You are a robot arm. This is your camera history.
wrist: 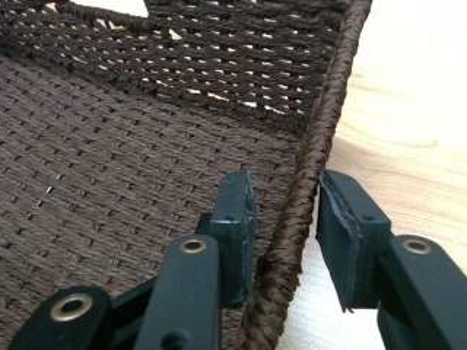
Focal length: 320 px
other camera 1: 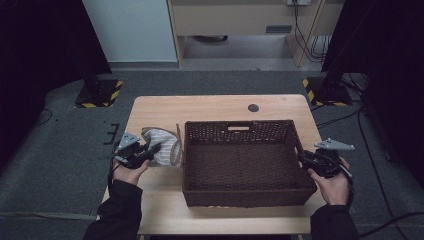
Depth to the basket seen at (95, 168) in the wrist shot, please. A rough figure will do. 25cm
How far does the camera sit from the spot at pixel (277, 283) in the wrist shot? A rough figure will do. 8cm
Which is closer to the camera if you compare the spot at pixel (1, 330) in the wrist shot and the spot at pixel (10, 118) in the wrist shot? The spot at pixel (1, 330) in the wrist shot
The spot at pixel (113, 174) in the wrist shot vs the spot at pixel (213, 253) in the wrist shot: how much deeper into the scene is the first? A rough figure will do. 17cm
